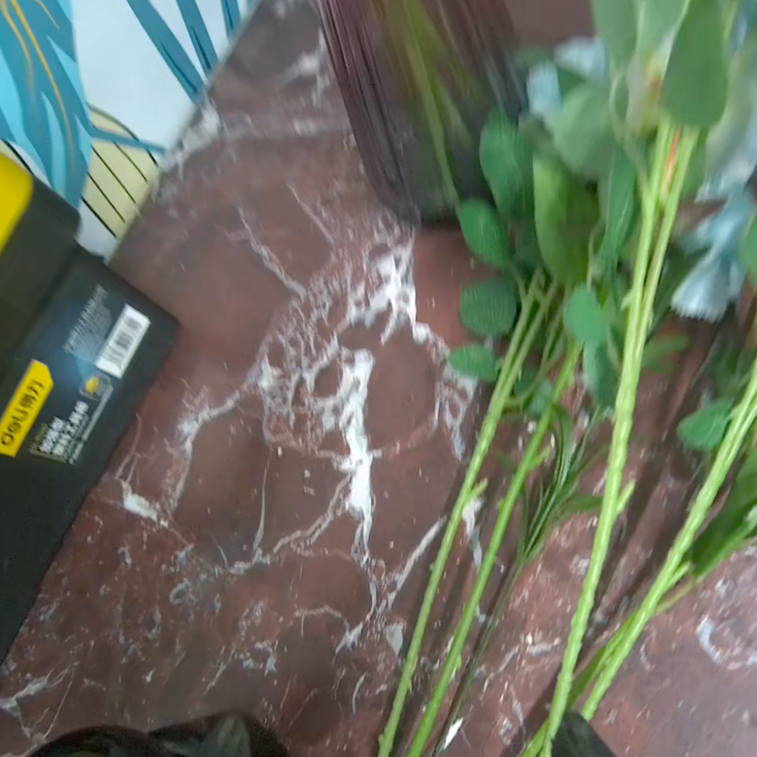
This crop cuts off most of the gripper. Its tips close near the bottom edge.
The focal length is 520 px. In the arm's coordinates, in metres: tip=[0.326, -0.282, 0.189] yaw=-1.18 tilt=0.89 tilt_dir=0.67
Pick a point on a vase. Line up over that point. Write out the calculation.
Vase: at (404, 97)
Where the gripper would land: (515, 685)
Error right in the picture ≈ -0.019 m
Error up in the picture ≈ 0.252 m
Picture right, in the arm's axes = (cos(yaw), sin(yaw)) = (cos(-1.18), sin(-1.18)) = (0.381, -0.925)
Picture up, in the arm's axes = (-sin(yaw), cos(yaw)) = (0.925, 0.381)
Move = error right × picture right + error up × picture up = -0.019 × (0.381, -0.925) + 0.252 × (0.925, 0.381) = (0.226, 0.114) m
Goal = tip + move = (0.326, -0.282) + (0.226, 0.114) = (0.552, -0.168) m
Length of the move = √(0.226² + 0.114²) = 0.253 m
Lined up to begin with (within 0.02 m)? 0.253 ≥ 0.02, so no
